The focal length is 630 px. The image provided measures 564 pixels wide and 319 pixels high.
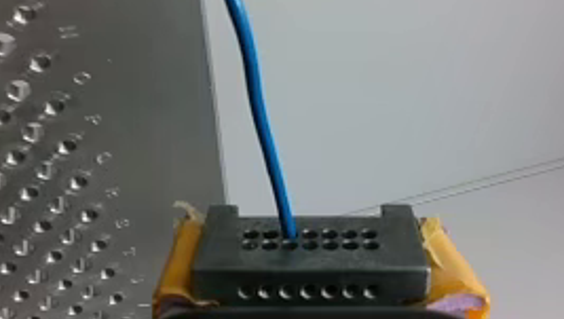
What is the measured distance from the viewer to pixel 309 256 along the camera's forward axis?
0.110 meters

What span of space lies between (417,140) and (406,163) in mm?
58

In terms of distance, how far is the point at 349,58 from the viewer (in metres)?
1.098

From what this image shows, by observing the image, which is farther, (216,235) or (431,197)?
(431,197)

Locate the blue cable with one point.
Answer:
[256, 91]

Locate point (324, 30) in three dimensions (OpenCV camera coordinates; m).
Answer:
(0.070, -0.214, 1.050)

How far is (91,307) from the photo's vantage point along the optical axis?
32.5 cm

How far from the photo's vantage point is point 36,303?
1.024 feet

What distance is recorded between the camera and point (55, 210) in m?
0.284

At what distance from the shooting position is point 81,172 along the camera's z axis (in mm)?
274

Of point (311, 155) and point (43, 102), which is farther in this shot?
point (311, 155)

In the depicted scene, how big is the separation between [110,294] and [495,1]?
98.6cm

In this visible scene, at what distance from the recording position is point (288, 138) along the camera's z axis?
1171 millimetres

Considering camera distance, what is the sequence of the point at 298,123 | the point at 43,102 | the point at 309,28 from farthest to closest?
the point at 298,123 → the point at 309,28 → the point at 43,102

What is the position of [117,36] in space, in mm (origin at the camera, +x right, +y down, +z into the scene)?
(-62, -46, 241)

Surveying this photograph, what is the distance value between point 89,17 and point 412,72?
986 mm

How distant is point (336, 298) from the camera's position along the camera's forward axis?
0.108 m

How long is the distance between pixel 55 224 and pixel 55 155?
0.127ft
